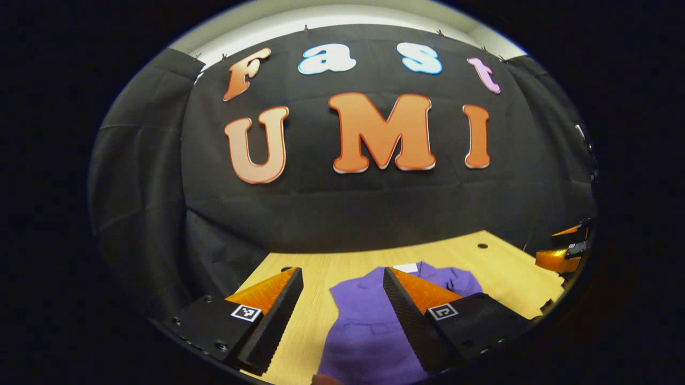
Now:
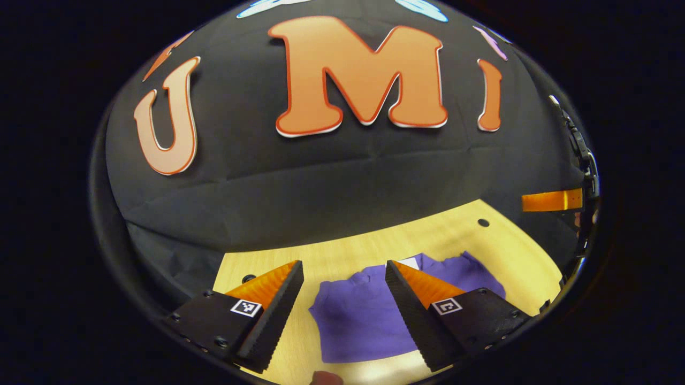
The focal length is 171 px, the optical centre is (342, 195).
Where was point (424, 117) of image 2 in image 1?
[418, 162]
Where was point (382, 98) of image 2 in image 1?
[391, 151]
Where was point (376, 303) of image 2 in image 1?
[380, 285]
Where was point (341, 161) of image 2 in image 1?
[367, 190]
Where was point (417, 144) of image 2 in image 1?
[415, 180]
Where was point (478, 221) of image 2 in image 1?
[478, 245]
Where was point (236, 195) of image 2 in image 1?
[300, 204]
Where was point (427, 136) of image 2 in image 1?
[422, 175]
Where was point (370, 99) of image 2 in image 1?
[384, 153]
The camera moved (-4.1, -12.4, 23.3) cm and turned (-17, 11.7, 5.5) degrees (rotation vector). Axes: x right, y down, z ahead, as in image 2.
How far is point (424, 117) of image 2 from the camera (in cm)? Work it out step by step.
In image 1: (418, 162)
Lens distortion: too large to triangulate
Depth by eye ≈ 30.1 cm
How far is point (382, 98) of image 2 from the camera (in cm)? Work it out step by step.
In image 1: (391, 151)
Lens distortion: too large to triangulate
Depth by eye ≈ 26.4 cm
